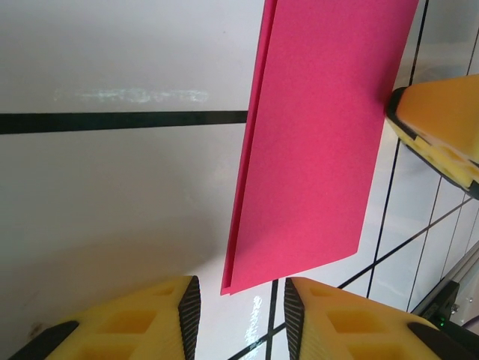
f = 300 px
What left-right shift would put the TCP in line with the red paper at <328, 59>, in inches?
1.3in right
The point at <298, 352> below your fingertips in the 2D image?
yes
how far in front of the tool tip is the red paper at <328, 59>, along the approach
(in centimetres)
approx. 5.4cm
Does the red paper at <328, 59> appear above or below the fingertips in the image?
above
